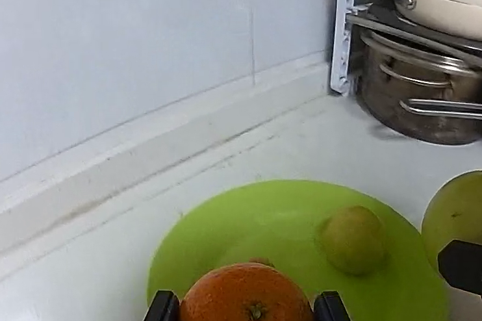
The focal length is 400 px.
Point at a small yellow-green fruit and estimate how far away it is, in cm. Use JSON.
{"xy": [351, 239], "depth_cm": 28.4}
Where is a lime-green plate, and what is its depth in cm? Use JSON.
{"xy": [251, 219], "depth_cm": 34.7}
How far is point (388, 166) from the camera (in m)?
0.423
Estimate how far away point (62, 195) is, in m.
0.351
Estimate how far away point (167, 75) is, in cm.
38.8
